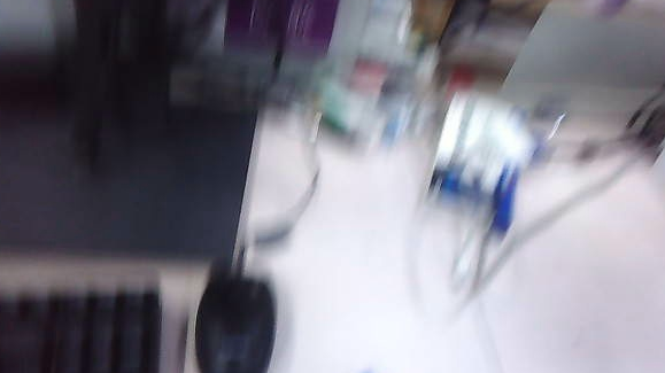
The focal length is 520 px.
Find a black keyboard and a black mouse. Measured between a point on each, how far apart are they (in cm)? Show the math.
Black keyboard: pixel (70, 362), depth ≈ 35.4 cm
Black mouse: pixel (237, 312), depth ≈ 41.0 cm
Offset across the image ≈ 10.1 cm
Depth offset = 41.0 − 35.4 = 5.6 cm
Total distance = √(offset across the image² + depth offset²) = √(10.1² + 5.6²) = 11.5 cm
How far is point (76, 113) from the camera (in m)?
0.517
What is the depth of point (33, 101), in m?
0.523
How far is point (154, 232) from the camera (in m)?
0.465
